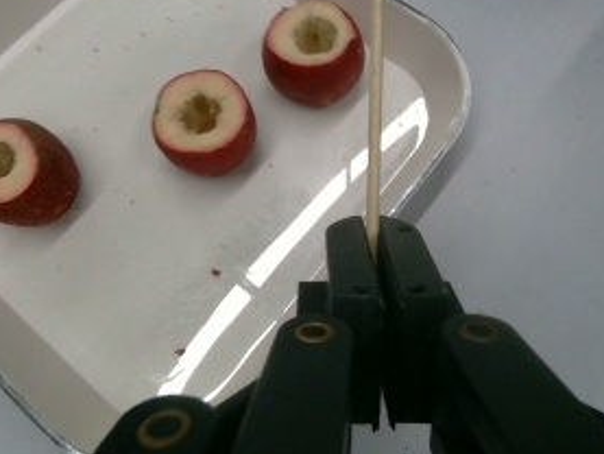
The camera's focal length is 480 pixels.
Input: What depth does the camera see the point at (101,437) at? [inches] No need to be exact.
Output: That's 5 in.
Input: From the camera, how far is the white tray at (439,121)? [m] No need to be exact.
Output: About 0.14 m from the camera.
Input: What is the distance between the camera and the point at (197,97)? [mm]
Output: About 136 mm.
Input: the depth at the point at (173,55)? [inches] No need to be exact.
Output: About 6 in from the camera.
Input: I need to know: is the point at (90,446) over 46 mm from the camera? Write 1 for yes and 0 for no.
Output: 1
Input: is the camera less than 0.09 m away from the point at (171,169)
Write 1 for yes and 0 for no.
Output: 0
